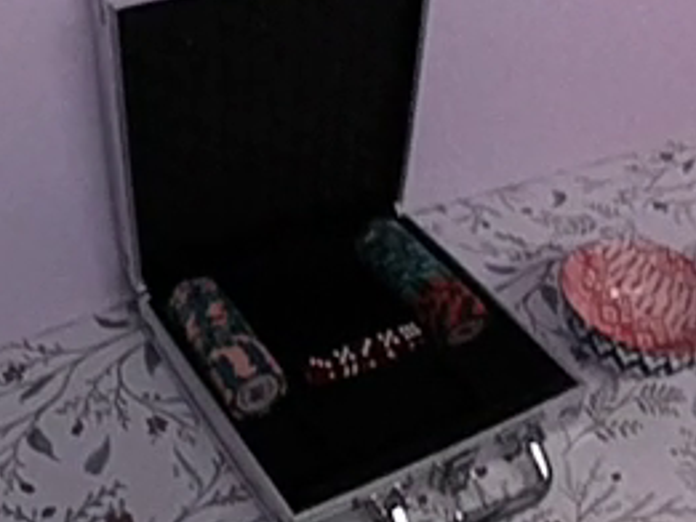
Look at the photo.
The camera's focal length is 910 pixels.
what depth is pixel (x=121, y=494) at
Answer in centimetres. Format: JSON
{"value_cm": 48.7}
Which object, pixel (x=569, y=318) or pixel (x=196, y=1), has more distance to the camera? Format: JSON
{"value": "pixel (x=569, y=318)"}
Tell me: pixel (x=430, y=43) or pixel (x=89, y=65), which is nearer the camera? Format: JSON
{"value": "pixel (x=89, y=65)"}
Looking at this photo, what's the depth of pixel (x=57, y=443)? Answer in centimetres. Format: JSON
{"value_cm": 51.5}
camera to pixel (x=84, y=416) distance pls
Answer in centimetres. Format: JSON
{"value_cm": 53.4}
